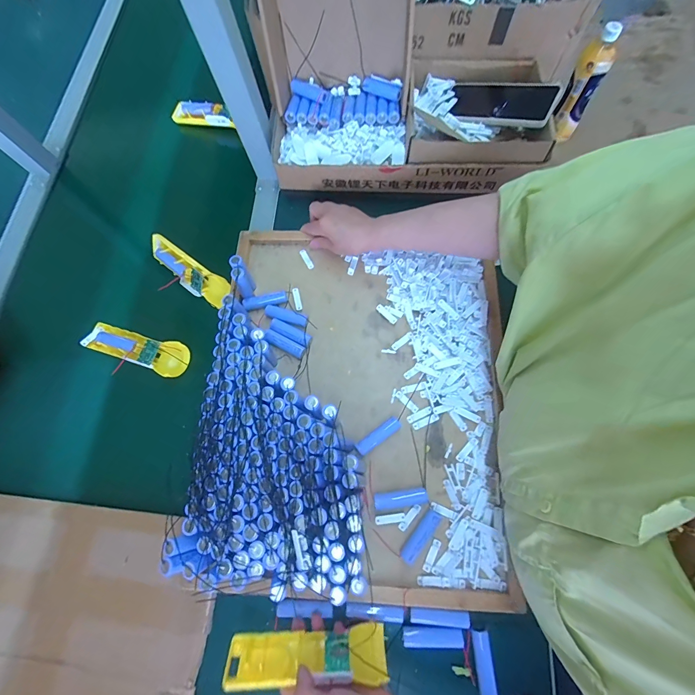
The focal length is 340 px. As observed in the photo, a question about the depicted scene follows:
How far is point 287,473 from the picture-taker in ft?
1.276

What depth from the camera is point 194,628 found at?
39.7cm

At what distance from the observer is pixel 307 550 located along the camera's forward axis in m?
0.360

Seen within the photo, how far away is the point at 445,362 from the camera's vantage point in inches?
18.29

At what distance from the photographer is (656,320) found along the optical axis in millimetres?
223

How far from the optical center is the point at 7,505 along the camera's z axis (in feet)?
1.479

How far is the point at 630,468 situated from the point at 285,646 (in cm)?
37.6

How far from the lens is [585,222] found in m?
0.243

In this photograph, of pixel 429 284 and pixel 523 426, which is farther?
pixel 429 284

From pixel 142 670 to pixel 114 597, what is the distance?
84 millimetres

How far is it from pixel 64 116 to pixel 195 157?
0.760 ft

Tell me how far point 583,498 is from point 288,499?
278 mm

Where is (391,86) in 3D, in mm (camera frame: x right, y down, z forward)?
(67, -400, 522)

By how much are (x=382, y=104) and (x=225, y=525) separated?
63.8 cm

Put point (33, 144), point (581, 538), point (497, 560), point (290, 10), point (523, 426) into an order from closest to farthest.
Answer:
point (581, 538) < point (523, 426) < point (497, 560) < point (290, 10) < point (33, 144)

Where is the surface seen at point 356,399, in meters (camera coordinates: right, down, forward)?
(0.013, 0.073, 0.477)

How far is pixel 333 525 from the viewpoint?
1.212ft

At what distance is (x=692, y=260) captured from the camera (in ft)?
0.656

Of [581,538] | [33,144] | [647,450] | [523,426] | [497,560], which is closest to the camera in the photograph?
[647,450]

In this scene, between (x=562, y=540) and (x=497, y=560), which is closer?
(x=562, y=540)

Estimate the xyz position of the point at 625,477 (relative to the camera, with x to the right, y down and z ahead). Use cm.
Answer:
(18.0, 8.4, 22.0)

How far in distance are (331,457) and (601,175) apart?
35.6 cm

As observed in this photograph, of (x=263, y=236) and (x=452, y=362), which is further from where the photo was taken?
(x=263, y=236)
